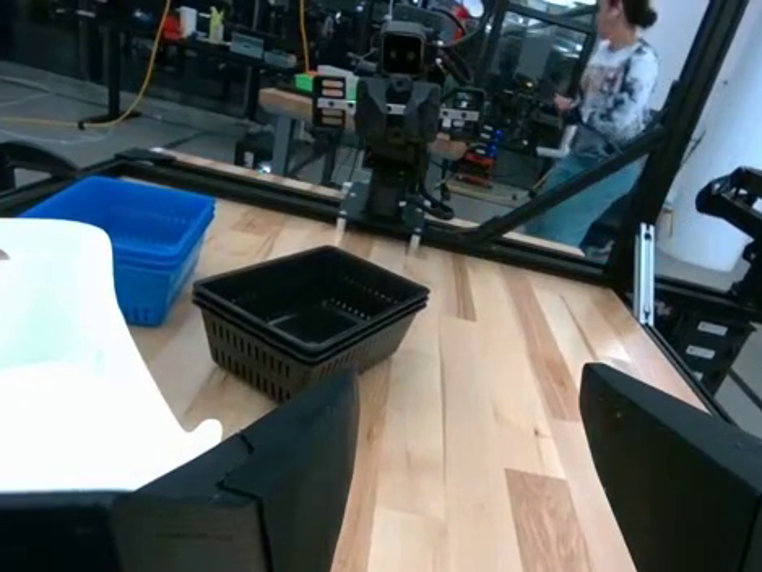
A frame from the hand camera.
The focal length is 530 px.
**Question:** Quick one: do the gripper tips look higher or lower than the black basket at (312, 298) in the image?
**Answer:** lower

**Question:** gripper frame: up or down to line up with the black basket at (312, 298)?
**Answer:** down

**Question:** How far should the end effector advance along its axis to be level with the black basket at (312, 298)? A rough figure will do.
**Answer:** 14in

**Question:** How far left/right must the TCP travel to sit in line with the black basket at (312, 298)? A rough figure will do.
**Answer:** 4in left

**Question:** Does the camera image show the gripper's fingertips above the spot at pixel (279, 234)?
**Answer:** no

